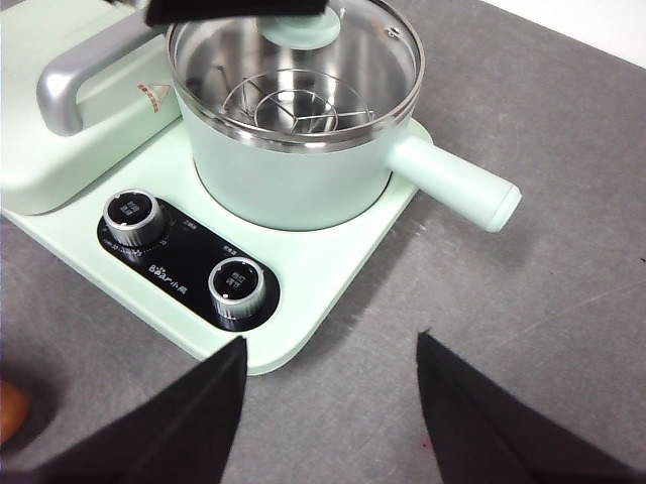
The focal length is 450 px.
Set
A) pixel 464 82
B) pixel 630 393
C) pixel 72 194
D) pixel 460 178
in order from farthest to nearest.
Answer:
pixel 464 82 > pixel 630 393 > pixel 72 194 > pixel 460 178

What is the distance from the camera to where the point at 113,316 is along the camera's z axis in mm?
331

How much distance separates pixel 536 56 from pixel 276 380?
0.491 meters

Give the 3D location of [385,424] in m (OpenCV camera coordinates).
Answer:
(0.036, 0.124, 0.308)

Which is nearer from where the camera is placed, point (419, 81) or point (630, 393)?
point (419, 81)

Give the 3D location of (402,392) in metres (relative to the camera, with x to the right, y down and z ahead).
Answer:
(0.050, 0.107, 0.321)

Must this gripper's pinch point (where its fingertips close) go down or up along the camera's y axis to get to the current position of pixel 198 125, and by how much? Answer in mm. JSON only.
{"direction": "up", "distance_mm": 97}

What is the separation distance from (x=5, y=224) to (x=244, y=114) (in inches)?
8.44

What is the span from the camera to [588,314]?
1.206ft

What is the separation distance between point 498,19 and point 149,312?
0.558 m

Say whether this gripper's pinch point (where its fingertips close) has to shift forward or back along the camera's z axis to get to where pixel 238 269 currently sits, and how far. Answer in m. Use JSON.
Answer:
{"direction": "forward", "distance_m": 0.153}

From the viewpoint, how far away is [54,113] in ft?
0.942

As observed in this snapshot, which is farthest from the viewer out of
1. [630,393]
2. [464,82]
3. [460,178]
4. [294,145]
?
[464,82]

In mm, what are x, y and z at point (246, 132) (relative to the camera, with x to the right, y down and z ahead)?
(-45, -58, 245)

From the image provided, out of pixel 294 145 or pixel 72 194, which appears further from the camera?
pixel 72 194

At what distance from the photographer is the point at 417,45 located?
29.1cm

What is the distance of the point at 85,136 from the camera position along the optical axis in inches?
11.92

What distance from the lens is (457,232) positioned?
400mm

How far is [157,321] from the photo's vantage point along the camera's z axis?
27.6 cm

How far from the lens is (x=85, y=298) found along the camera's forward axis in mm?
336

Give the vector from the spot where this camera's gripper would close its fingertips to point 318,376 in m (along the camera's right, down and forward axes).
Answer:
(-0.010, 0.067, 0.198)

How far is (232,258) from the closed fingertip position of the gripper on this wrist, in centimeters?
17.0

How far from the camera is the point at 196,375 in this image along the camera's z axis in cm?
9.7

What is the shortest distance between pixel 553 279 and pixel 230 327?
270 millimetres

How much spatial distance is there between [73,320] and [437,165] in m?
0.274

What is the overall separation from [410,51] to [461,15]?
0.363 meters

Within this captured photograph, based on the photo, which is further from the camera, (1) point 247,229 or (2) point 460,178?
(1) point 247,229
